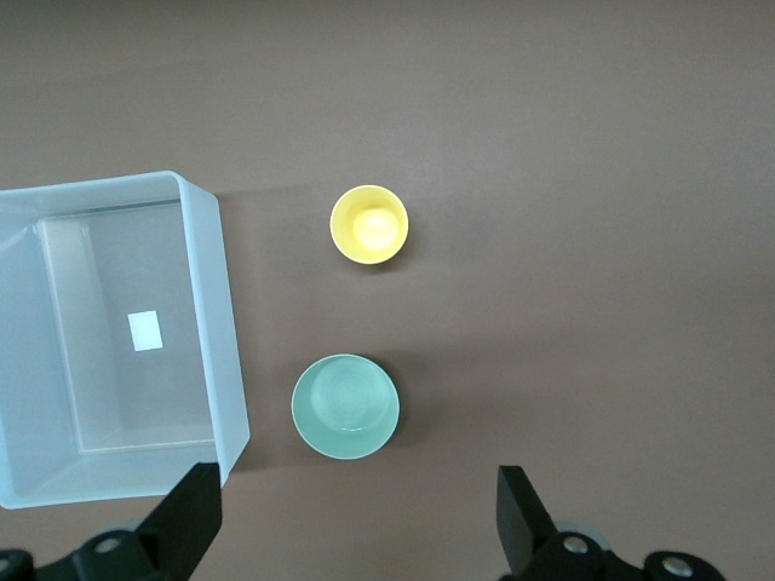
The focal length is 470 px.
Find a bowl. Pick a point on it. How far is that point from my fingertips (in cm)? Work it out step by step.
Where the fingertips would meet: at (361, 473), depth ≈ 16.4 cm
Bowl: at (345, 398), depth ≈ 56.2 cm
Ahead = object depth - fingertip depth = 56.2 - 16.4 = 39.8 cm
Right of the fingertips ≈ -4.4 cm
Down from the fingertips ≈ 6.1 cm
Distance = √(ahead² + right² + down²) = √(39.8² + (-4.4)² + 6.1²) = 40.5 cm
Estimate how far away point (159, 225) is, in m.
0.550
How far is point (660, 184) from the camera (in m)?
0.520
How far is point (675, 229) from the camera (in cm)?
52.4
